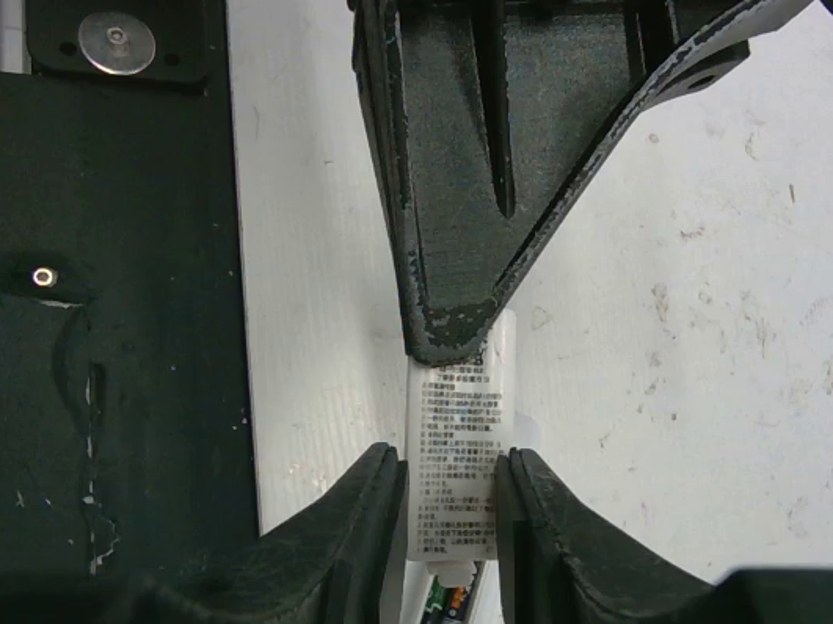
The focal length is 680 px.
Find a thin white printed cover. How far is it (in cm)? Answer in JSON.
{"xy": [455, 416], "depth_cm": 14.5}
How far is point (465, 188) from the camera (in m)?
0.14
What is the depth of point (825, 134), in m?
0.47
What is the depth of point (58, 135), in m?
0.28
